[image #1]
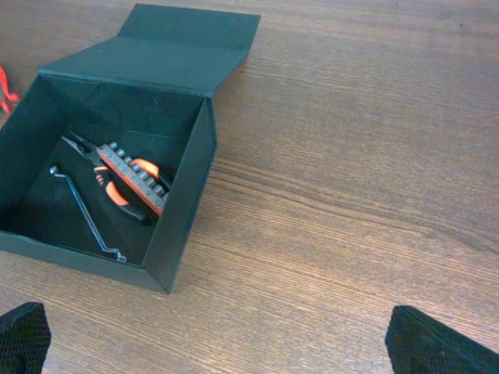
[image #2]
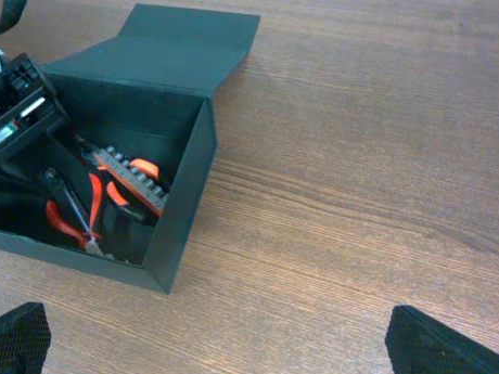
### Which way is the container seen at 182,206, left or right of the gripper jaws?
To line up with the container seen at 182,206, the gripper must shift left.

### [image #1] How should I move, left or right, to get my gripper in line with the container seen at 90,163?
Measured against the claw, the container seen at 90,163 lies left.

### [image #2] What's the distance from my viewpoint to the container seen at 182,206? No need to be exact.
From where the picture was taken, the container seen at 182,206 is about 33 cm away.

